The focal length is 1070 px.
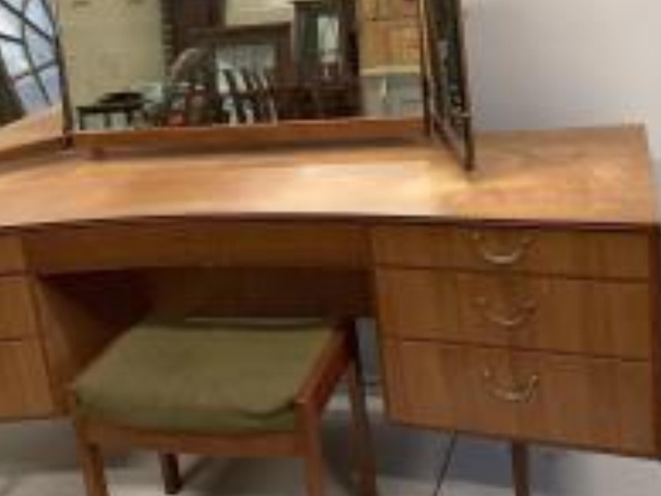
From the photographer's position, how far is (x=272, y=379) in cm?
181

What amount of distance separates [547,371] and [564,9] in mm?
795

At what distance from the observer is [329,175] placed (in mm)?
2016

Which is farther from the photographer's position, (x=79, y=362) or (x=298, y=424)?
(x=79, y=362)

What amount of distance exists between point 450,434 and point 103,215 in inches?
32.6

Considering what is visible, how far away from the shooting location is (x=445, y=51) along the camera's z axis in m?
1.94

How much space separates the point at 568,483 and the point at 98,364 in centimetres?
94

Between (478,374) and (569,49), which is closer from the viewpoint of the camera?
(478,374)

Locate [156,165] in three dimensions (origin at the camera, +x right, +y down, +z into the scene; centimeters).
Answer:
(-36, -17, 223)

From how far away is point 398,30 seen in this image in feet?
6.88

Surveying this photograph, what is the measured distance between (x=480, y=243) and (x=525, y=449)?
44cm

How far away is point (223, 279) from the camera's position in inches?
91.6

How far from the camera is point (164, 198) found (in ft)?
6.50

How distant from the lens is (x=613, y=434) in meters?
1.74

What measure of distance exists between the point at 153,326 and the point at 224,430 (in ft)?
1.16

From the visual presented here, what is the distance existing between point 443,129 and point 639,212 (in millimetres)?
532

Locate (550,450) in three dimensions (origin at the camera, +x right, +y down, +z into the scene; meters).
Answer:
(0.45, 0.42, 2.26)

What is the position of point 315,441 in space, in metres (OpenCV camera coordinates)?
(-0.02, 0.32, 1.78)

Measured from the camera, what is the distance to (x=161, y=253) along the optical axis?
192 cm

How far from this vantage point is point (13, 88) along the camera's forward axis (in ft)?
7.72
